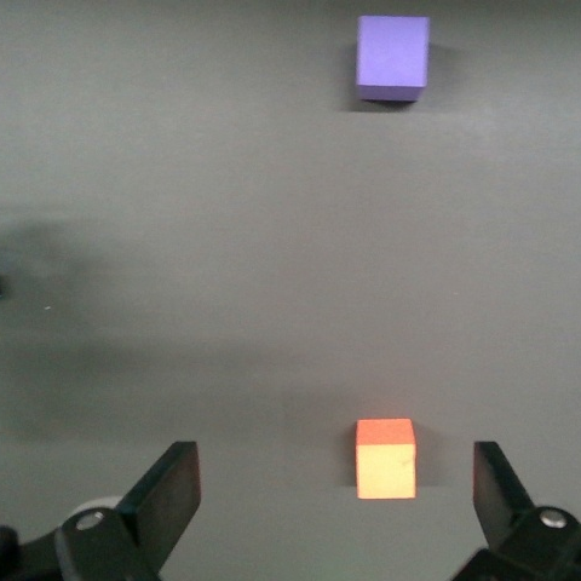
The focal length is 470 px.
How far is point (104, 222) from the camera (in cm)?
51.4
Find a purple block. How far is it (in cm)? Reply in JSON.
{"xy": [393, 42], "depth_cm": 42.2}
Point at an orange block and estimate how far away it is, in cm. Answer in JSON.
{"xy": [385, 444], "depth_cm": 49.6}
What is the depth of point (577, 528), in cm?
10.1
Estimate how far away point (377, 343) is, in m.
0.532
